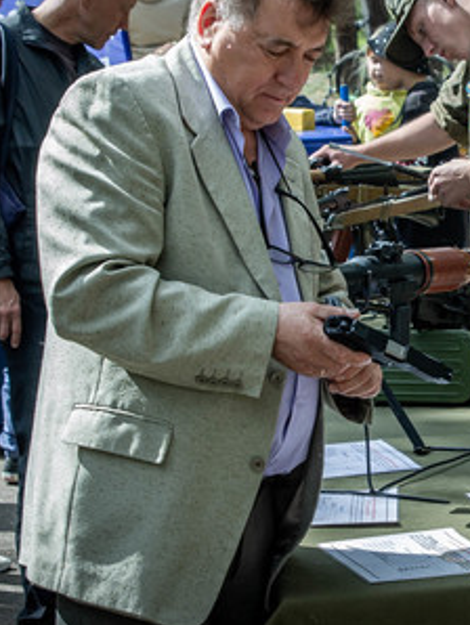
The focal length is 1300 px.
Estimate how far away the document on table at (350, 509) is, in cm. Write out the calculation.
Edge pixels: (315, 509), (399, 509)
Real size ~ 16.5 cm
Size in the image = 399 - 315 = 84 px
Distance from the camera = focal length * real size / size in the image = 1300 * 16.5 / 84 = 255.4 cm
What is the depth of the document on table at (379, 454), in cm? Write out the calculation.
Edge pixels: (322, 473), (418, 463)
Real size ~ 21.9 cm
Size in the image = sqrt((418 - 322)**2 + (473 - 463)**2) = 97 px
Distance from the camera = focal length * real size / size in the image = 1300 * 21.9 / 97 = 293.5 cm
